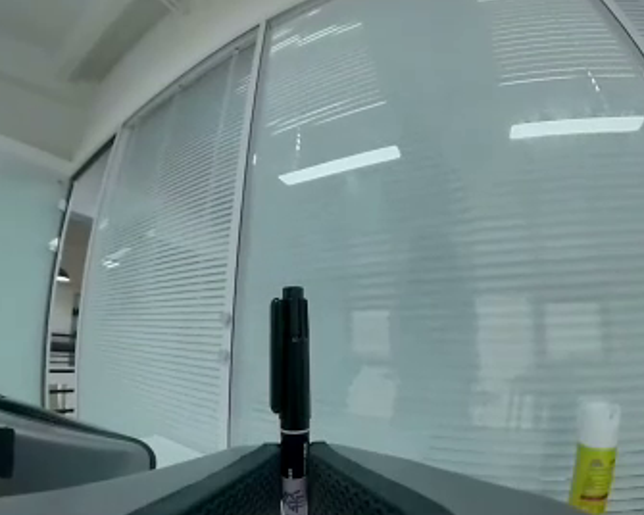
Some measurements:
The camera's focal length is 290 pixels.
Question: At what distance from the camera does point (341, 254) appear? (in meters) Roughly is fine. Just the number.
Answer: 0.63

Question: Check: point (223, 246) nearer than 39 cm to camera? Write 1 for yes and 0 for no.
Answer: 0

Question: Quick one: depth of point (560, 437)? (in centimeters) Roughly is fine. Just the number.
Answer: 35

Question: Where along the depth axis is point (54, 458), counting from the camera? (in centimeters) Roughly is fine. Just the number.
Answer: 6

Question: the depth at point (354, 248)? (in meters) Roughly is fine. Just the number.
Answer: 0.62

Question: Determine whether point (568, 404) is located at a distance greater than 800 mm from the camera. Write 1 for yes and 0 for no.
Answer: 0

